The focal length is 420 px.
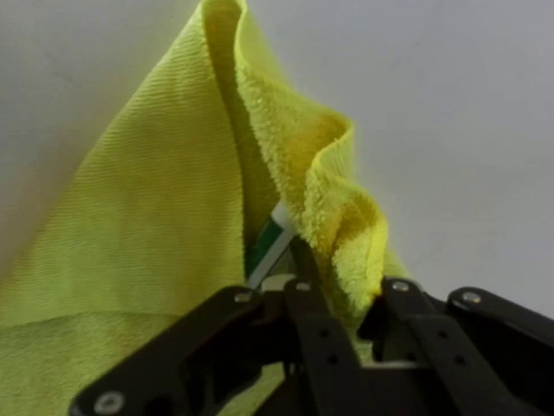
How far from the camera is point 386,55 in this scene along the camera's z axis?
18.8 centimetres

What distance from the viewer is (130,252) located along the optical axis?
0.724ft

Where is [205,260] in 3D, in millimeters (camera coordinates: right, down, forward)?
(-37, 27, 218)

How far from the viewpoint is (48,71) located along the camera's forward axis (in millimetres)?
213

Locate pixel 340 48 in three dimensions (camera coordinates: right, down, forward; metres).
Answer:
(0.028, -0.070, 0.190)

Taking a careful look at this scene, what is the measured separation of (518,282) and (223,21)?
178 mm

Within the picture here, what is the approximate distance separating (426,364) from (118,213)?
6.64 inches

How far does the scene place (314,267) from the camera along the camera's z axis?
14.5 cm

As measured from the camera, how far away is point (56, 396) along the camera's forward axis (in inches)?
10.28

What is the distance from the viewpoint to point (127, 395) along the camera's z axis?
82mm

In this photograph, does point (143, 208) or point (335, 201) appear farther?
point (143, 208)

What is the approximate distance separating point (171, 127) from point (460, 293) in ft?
0.45

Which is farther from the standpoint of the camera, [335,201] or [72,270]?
[72,270]

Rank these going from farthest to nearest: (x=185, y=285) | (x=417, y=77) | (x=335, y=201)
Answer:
(x=185, y=285) > (x=417, y=77) > (x=335, y=201)

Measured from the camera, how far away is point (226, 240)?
21.3 centimetres

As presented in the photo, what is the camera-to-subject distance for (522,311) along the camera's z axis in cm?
11.9

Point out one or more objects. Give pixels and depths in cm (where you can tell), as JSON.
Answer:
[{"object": "cloth", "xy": [156, 219], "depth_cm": 21.4}, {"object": "marker", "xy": [269, 245]}]

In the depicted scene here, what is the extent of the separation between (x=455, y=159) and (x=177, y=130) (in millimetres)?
127
